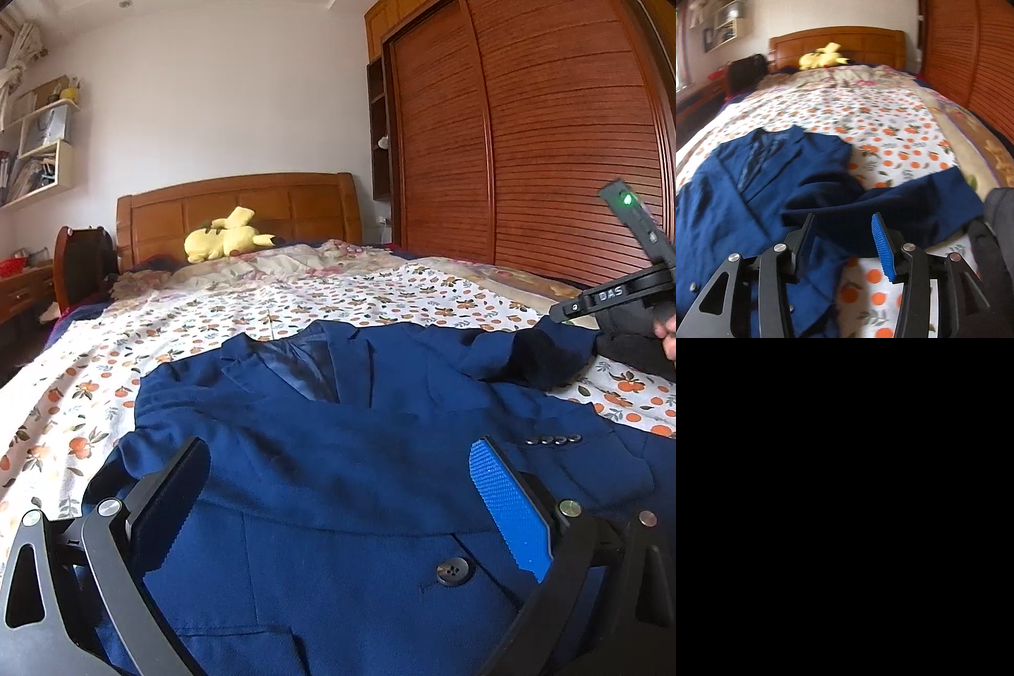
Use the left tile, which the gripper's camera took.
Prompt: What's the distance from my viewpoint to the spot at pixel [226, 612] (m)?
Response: 0.120 meters

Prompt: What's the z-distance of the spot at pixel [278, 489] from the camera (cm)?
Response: 20.2 centimeters

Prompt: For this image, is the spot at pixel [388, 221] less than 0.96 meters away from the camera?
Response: no

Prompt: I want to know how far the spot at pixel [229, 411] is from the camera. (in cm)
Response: 32.8 centimeters

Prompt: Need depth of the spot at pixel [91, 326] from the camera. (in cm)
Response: 78.3 centimeters

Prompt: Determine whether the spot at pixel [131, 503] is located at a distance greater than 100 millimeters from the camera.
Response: no

